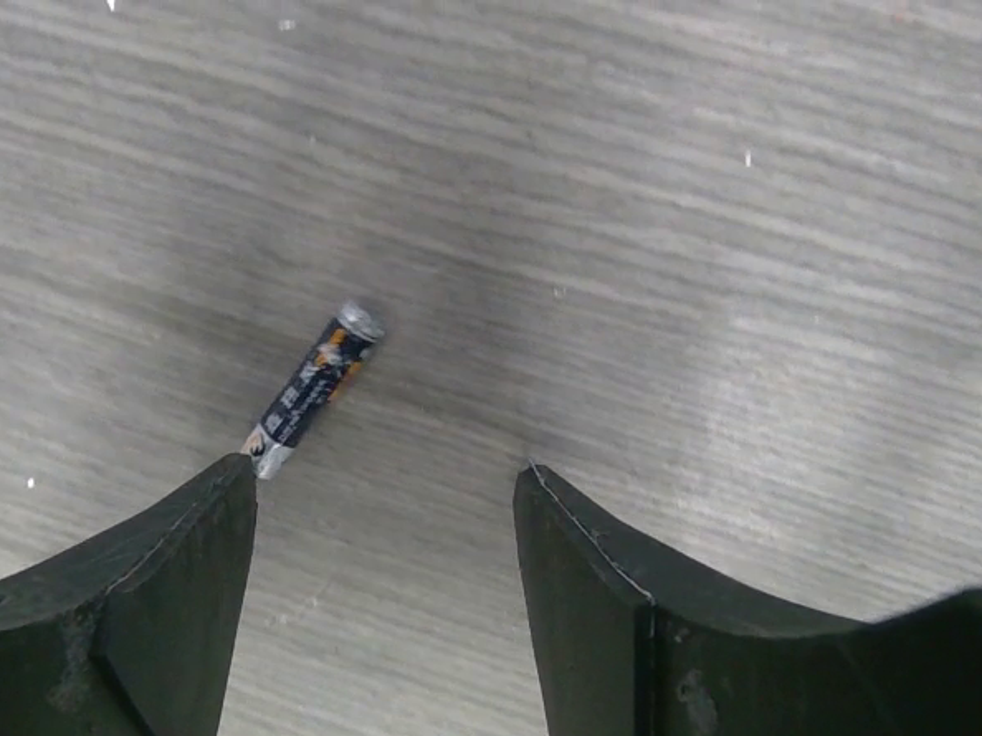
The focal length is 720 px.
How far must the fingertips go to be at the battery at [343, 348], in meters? Around 0.03 meters, I'd say.
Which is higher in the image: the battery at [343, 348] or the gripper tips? The battery at [343, 348] is higher in the image.
